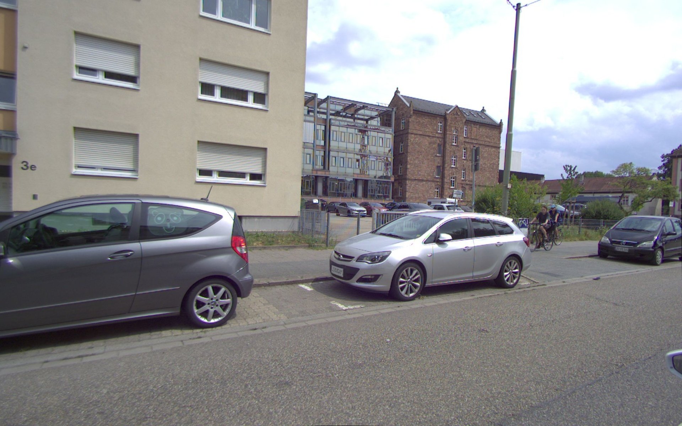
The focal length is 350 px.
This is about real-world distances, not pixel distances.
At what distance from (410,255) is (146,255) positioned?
3917 millimetres

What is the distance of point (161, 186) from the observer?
11.8 meters

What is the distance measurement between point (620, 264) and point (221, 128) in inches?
539

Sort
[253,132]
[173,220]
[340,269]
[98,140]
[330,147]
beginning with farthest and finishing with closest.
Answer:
[330,147] > [253,132] > [98,140] > [340,269] > [173,220]

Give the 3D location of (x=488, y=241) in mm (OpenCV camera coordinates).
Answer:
(2880, 507, 6953)

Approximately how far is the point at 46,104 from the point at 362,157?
48.2 meters

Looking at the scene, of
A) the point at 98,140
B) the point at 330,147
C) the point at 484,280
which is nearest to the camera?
the point at 484,280

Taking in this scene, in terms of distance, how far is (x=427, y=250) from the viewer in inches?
240

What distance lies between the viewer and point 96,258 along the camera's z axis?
3696 mm

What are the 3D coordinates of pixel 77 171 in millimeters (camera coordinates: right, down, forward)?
(-8145, -1298, 10693)

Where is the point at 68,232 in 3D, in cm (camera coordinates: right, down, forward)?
(-377, 23, 479)

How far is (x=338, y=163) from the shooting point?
2161 inches

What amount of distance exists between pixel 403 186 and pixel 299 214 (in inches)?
1935

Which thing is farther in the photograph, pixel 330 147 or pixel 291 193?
pixel 330 147

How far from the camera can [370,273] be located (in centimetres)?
576

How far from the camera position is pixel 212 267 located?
4369 millimetres

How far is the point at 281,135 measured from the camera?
44.6ft

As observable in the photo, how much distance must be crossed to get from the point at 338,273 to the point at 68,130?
9.99 m

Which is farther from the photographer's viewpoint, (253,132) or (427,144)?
(427,144)

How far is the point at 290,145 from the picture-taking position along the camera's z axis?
542 inches

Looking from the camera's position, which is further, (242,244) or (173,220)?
(242,244)

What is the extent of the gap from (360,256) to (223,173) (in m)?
8.99

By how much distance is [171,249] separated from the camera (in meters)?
4.10
